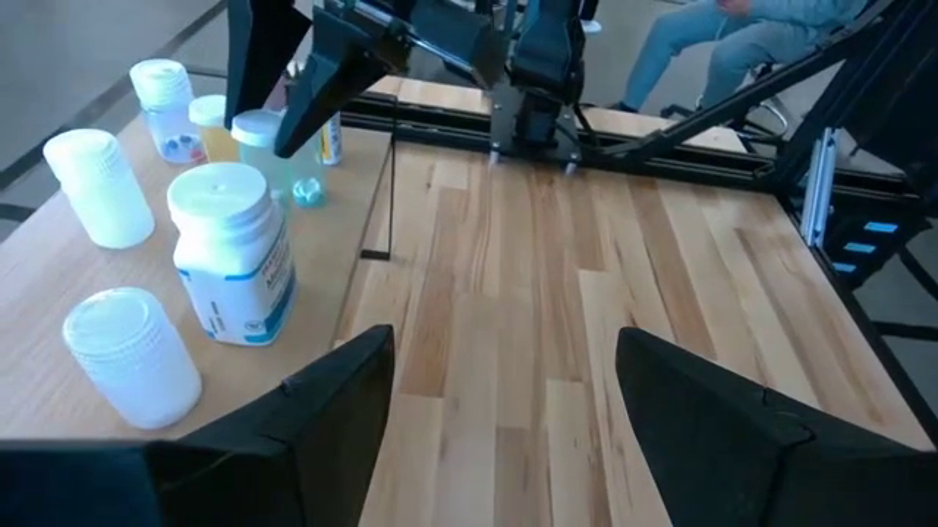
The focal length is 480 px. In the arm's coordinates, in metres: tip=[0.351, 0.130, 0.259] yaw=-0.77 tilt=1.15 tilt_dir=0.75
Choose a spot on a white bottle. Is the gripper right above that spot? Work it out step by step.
White bottle: at (232, 256)
Spot straight below the gripper: below the picture
Gap right in the picture ≈ -0.106 m
Gap up in the picture ≈ 0.081 m
Picture right, in the arm's axes = (cos(yaw), sin(yaw)) = (cos(-0.77), sin(-0.77)) = (0.718, -0.696)
Picture up, in the arm's axes = (-sin(yaw), cos(yaw)) = (0.696, 0.718)
Move = gap right * picture right + gap up * picture up = -0.106 * (0.718, -0.696) + 0.081 * (0.696, 0.718) = (-0.020, 0.132) m
Goal = tip + move = (0.351, 0.130) + (-0.020, 0.132) = (0.331, 0.262) m
Length of the move = sqrt((-0.020)^2 + 0.132^2) = 0.134 m
Lined up (within 0.02 m)? 0.134 >= 0.02, so no
